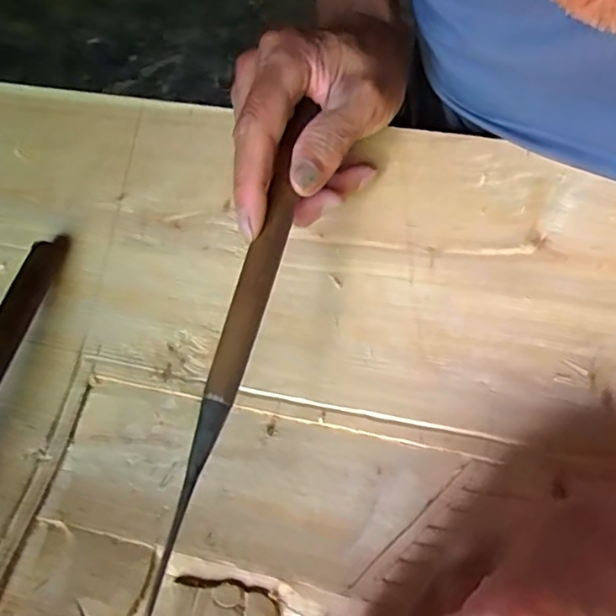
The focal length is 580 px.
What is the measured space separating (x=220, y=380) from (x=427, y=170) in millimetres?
182

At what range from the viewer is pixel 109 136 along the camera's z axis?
37.3cm

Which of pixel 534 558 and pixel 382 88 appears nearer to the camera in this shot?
pixel 534 558

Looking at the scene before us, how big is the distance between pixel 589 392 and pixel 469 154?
0.148 metres

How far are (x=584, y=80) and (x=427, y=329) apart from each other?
0.141 m

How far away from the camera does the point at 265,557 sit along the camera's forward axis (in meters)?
0.264

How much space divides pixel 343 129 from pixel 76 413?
0.204 meters

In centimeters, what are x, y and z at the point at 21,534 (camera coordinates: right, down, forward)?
(-13.5, 10.7, 26.9)

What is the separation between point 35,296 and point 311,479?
0.183 m

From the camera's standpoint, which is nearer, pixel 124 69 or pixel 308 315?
pixel 308 315

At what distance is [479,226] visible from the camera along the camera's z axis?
32.6 cm

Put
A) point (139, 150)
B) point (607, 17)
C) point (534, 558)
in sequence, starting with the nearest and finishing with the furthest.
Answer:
point (607, 17) → point (534, 558) → point (139, 150)

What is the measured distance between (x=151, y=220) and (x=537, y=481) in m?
0.257

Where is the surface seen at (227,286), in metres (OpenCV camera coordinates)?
(-0.047, -0.013, 0.334)

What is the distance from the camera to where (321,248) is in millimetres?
333

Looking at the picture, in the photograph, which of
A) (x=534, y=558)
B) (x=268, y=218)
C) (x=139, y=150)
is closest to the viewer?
(x=534, y=558)

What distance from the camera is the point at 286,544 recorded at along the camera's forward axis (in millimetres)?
267

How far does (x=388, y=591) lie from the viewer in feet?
0.831

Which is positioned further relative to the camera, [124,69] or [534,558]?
[124,69]

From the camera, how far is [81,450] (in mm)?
299

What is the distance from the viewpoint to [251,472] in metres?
0.287

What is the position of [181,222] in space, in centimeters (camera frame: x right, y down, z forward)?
(-7.7, -5.2, 35.1)

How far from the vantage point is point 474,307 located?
31.3 centimetres
